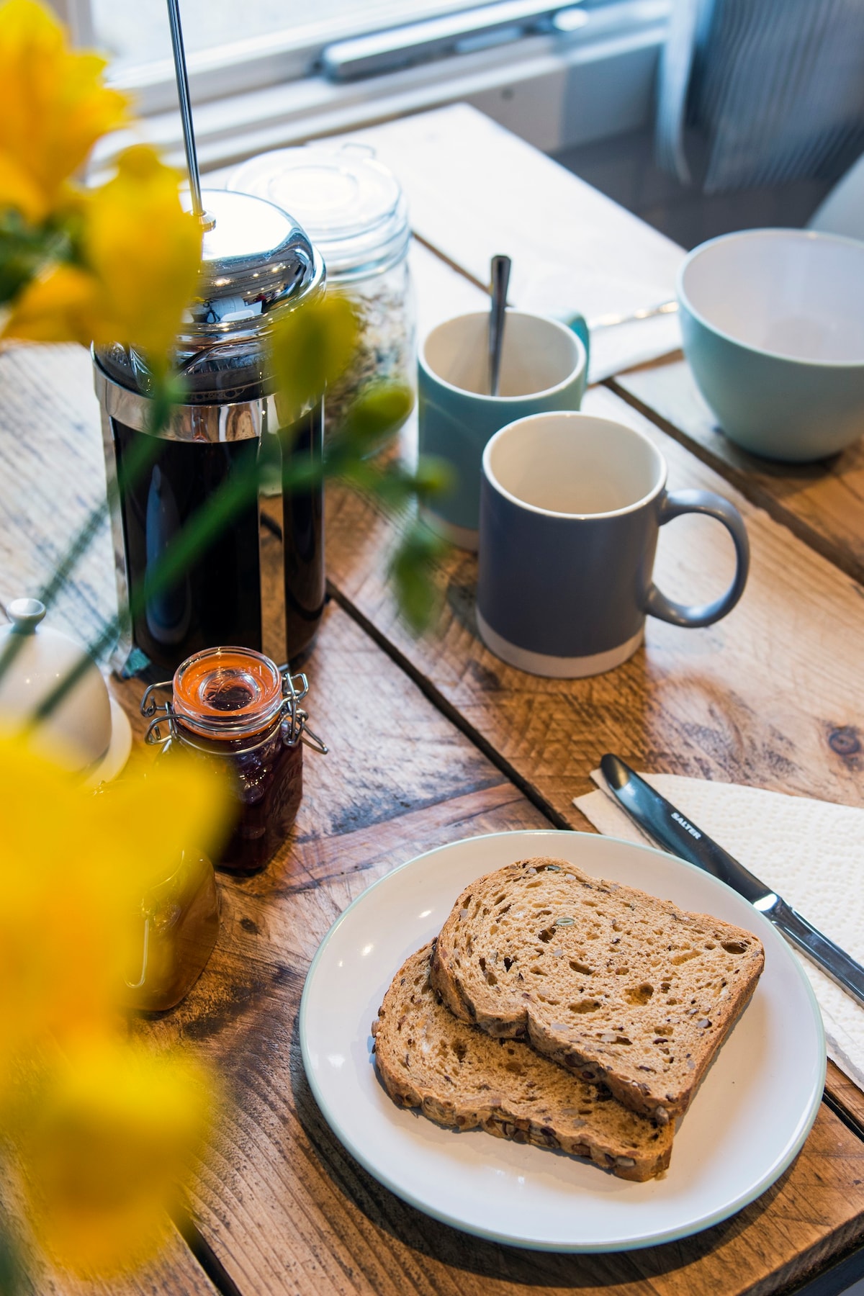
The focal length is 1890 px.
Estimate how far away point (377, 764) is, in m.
0.848
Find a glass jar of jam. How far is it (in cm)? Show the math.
Location: (240, 739)
Endpoints: (206, 648), (279, 845)
Span in the image = sqrt((279 - 206)^2 + (845 - 648)^2) = 210 px
Physical span ≈ 8.5 cm
Depth = focal length * physical span / span in the image = 1890 * 8.5 / 210 = 76.5 cm
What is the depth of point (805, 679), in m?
0.907
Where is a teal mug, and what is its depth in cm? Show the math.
Location: (482, 414)
Endpoints: (425, 518), (536, 315)
Span in the image = sqrt((536 - 425)^2 + (518 - 315)^2) = 231 px
Physical span ≈ 11.9 cm
Depth = focal length * physical span / span in the image = 1890 * 11.9 / 231 = 97.4 cm
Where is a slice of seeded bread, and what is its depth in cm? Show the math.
Location: (597, 978)
Endpoints: (444, 924), (732, 1025)
Span in the image = sqrt((732 - 444)^2 + (1025 - 924)^2) = 305 px
Physical span ≈ 11.8 cm
Depth = focal length * physical span / span in the image = 1890 * 11.8 / 305 = 73.1 cm
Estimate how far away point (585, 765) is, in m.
0.851
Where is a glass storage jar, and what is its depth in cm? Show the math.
Location: (350, 248)
Endpoints: (311, 147), (412, 388)
Span in the image = sqrt((412 - 311)^2 + (388 - 147)^2) = 261 px
Physical span ≈ 13.5 cm
Depth = focal length * physical span / span in the image = 1890 * 13.5 / 261 = 97.8 cm
